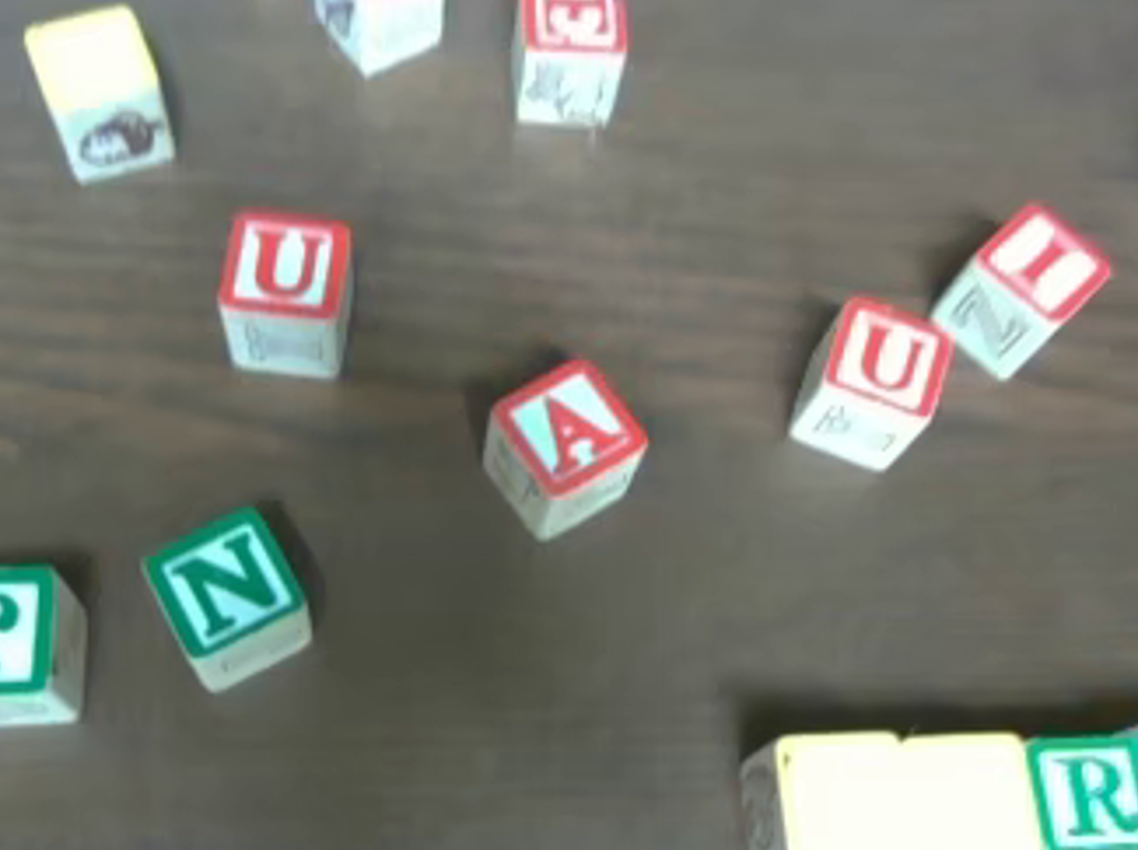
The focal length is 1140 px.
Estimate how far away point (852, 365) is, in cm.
29.7
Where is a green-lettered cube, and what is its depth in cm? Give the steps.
Position in the image: (232, 603)
Opposite edges: (171, 631), (289, 569)
Size in pixels = √((289 − 171)² + (631 − 569)²) = 133 px
Real size ≈ 3.0 cm
Distance from the camera = focal length × real size ÷ size in pixels = 1140 × 3.0 ÷ 133 = 25.7 cm
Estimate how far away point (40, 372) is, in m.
0.307
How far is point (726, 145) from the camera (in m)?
0.356
